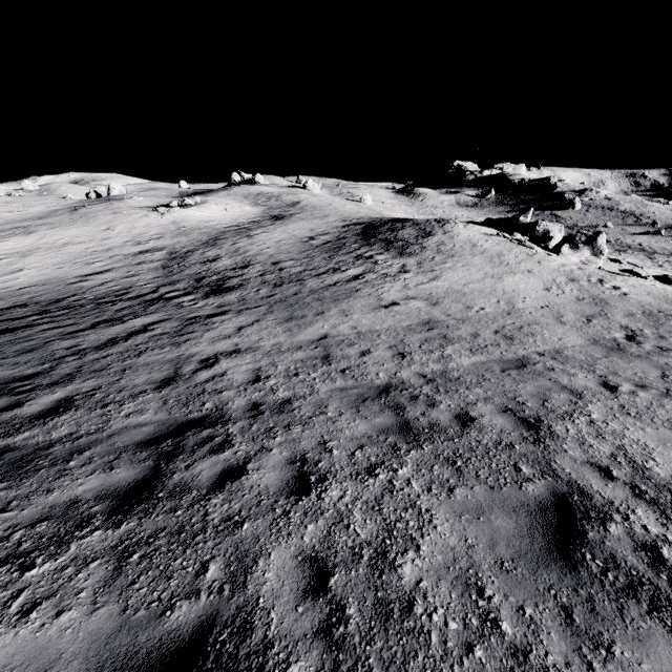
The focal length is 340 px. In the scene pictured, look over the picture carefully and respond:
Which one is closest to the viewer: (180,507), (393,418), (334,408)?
(180,507)

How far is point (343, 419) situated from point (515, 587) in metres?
3.64

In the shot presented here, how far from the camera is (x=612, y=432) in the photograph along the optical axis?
568 centimetres

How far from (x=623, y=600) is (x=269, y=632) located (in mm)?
3037

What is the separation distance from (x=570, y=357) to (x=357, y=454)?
7.85 metres

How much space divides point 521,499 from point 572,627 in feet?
4.94

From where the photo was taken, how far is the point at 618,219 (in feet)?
234

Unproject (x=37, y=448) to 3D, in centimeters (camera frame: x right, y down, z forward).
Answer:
(-498, 188, 561)

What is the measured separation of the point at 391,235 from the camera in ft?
92.8

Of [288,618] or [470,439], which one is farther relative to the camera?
[470,439]

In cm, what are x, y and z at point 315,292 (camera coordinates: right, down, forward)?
(-102, -217, 1677)

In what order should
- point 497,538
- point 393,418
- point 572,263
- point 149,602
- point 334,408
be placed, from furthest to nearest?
point 572,263 > point 334,408 > point 393,418 > point 497,538 > point 149,602

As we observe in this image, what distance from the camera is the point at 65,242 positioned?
29.3m

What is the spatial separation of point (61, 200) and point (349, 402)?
2091 inches

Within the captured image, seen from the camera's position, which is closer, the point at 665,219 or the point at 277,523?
the point at 277,523

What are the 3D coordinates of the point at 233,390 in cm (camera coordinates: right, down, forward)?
(-234, 124, 770)

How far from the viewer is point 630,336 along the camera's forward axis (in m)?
11.7

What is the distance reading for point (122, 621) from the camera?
2.79 meters

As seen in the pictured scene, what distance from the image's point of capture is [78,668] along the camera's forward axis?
2.47 m

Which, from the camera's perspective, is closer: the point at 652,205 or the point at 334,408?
the point at 334,408

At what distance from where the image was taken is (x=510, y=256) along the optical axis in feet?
73.0

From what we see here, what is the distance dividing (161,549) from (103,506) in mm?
1237

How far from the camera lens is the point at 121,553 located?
3461mm
